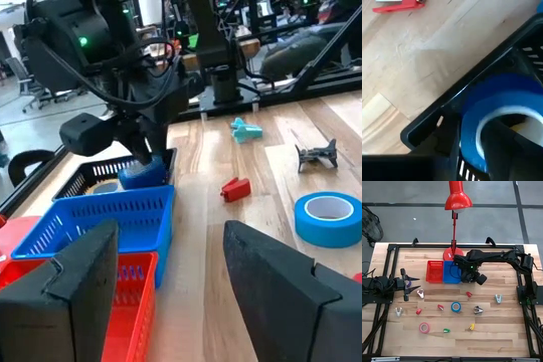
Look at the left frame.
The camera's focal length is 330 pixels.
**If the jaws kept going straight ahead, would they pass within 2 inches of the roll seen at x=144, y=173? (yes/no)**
no

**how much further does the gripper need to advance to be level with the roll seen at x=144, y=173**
0.305 metres

